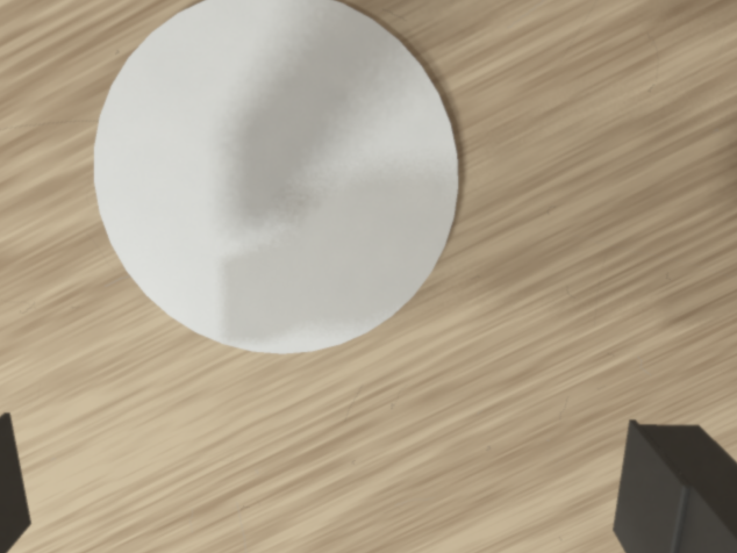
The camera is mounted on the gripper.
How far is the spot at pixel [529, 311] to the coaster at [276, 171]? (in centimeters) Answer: roughly 8.6 cm
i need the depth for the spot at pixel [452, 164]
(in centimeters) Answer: 15.2 cm.
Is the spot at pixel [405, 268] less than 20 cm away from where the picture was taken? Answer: yes
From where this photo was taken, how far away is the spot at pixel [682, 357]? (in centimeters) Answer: 17.3 cm from the camera.
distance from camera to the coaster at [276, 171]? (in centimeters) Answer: Its depth is about 15.1 cm.
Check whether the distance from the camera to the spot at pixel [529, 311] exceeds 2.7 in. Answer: yes
